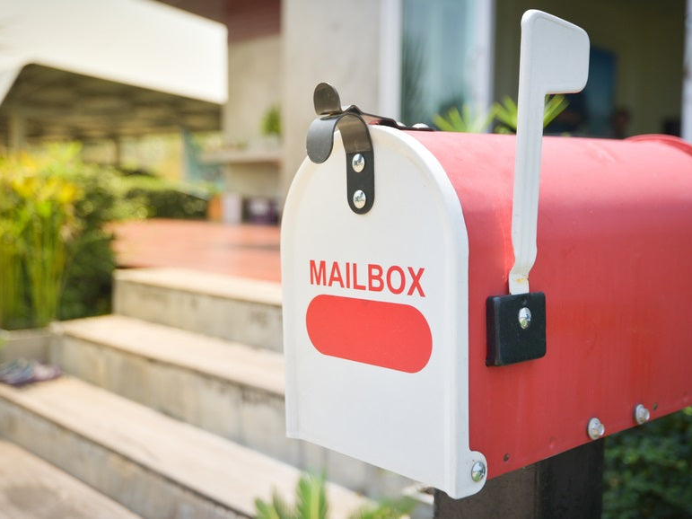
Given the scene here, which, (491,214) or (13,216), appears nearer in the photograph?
(491,214)

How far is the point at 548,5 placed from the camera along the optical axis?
6842mm

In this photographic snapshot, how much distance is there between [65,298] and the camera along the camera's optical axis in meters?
3.87

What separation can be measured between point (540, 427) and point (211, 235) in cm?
650

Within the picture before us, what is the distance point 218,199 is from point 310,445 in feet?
34.6

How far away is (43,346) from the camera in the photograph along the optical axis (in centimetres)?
366

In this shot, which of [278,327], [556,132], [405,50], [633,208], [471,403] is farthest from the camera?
[556,132]

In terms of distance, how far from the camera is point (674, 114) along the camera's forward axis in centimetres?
885

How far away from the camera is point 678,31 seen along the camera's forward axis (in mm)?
8872

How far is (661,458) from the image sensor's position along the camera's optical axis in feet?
6.36

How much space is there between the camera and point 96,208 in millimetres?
3923

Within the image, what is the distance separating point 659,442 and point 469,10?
3.41m

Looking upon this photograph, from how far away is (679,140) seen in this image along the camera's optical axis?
4.36ft

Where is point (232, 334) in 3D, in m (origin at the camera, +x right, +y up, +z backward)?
(-0.50, -0.33, -3.10)

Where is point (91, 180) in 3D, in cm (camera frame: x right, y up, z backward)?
(-143, 44, -393)

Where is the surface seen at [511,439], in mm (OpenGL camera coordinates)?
(208, -227, -878)

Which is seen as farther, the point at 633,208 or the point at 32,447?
the point at 32,447

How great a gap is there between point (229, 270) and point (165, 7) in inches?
219

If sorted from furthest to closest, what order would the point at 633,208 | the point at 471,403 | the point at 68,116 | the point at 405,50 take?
the point at 68,116, the point at 405,50, the point at 633,208, the point at 471,403

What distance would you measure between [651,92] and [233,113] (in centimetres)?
569

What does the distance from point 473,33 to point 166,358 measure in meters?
3.01

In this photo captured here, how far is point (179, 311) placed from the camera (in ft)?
11.2
